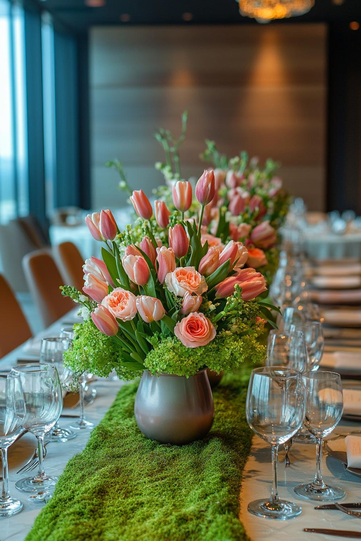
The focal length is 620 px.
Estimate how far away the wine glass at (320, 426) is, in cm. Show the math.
Endpoints: (319, 370), (319, 501)
Real size ≈ 23.3 cm
Size in pixels = 501 - 370 = 131 px
Depth = focal length * real size / size in pixels = 620 * 23.3 / 131 = 110.3 cm
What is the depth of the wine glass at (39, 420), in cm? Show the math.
Endpoints: (37, 362), (42, 501)
Real size ≈ 24.3 cm
Size in pixels = sqrt((42 - 37)^2 + (501 - 362)^2) = 139 px
Depth = focal length * real size / size in pixels = 620 * 24.3 / 139 = 108.4 cm
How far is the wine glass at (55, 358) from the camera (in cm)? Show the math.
Endpoints: (53, 336), (61, 442)
Real size ≈ 24.2 cm
Size in pixels = sqrt((61 - 53)^2 + (442 - 336)^2) = 106 px
Depth = focal length * real size / size in pixels = 620 * 24.2 / 106 = 141.5 cm
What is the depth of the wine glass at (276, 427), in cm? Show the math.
Endpoints: (274, 367), (274, 519)
Real size ≈ 25.4 cm
Size in pixels = 519 - 367 = 152 px
Depth = focal length * real size / size in pixels = 620 * 25.4 / 152 = 103.6 cm
